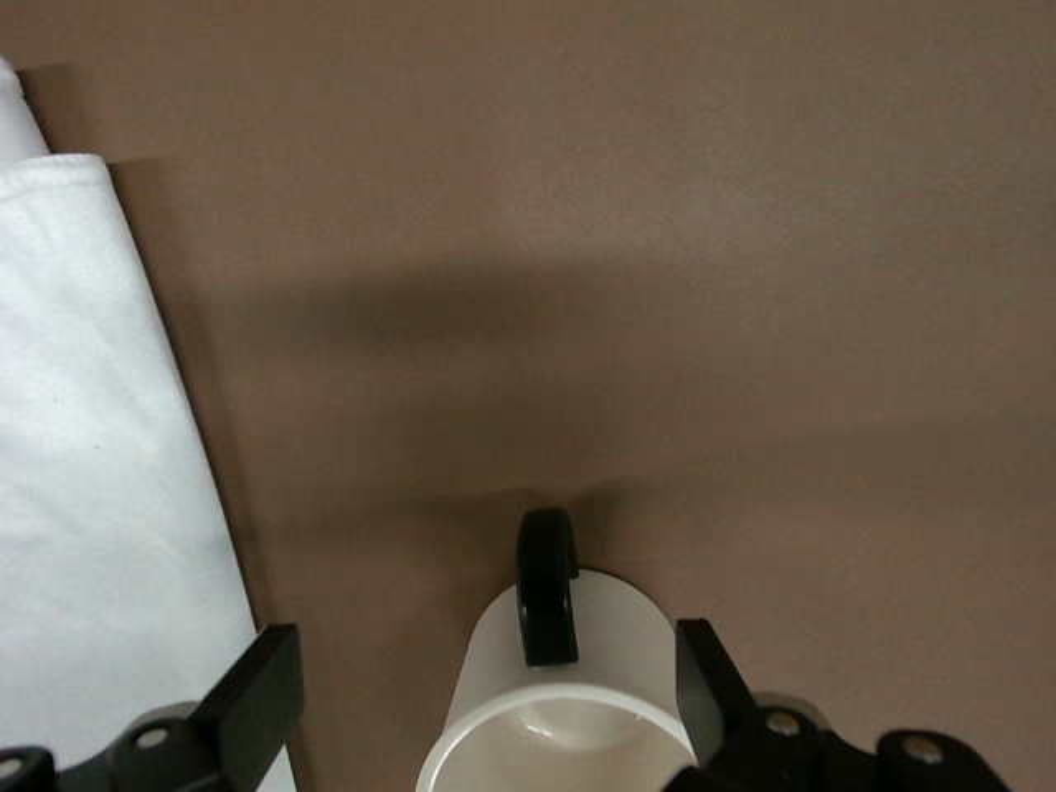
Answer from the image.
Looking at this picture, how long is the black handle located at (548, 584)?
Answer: Roughly 53 millimeters.
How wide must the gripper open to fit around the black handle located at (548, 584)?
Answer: Roughly 16 millimeters.
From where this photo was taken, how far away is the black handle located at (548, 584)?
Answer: Roughly 192 millimeters.
